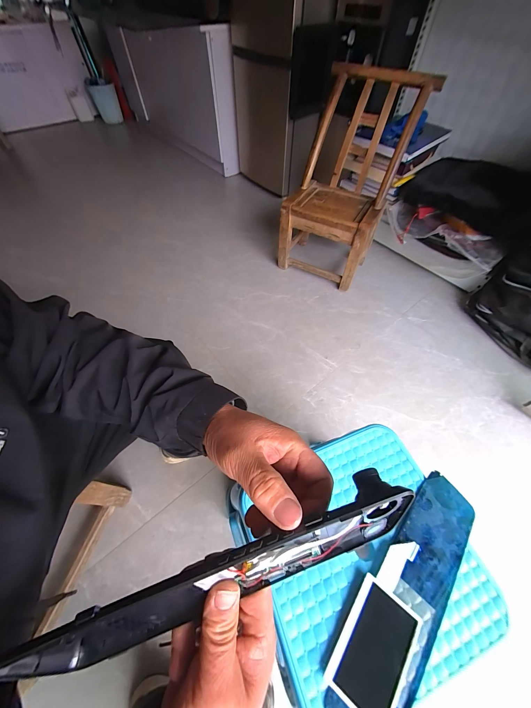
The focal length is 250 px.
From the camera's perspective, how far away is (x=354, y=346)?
1040 mm

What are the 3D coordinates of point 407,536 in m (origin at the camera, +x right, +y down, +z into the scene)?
(0.185, 0.239, 0.325)

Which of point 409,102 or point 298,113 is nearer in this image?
point 409,102

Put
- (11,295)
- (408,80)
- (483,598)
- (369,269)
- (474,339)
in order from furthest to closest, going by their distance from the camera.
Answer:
(369,269) → (474,339) → (408,80) → (483,598) → (11,295)

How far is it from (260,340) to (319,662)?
2.936ft

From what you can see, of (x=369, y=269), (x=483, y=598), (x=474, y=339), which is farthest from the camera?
(x=369, y=269)

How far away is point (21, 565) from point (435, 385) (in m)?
1.115

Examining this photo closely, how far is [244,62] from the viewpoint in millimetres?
1354

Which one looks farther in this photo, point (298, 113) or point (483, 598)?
point (298, 113)

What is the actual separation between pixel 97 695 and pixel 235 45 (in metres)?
2.426

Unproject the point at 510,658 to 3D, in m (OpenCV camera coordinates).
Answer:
(0.857, 1.063, 0.868)

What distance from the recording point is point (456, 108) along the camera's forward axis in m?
1.049

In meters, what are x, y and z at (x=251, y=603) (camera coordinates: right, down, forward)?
(-0.011, 0.199, 0.198)

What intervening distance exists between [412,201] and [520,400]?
91.6 cm

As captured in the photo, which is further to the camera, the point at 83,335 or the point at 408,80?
the point at 408,80

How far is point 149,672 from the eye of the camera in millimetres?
555

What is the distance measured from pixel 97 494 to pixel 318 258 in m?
1.407

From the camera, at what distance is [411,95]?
1096 mm

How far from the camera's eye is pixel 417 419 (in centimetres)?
86.9

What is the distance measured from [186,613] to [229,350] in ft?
2.896

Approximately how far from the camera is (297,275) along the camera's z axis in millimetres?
1277

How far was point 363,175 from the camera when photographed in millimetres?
1023

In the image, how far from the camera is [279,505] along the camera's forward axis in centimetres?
16.8
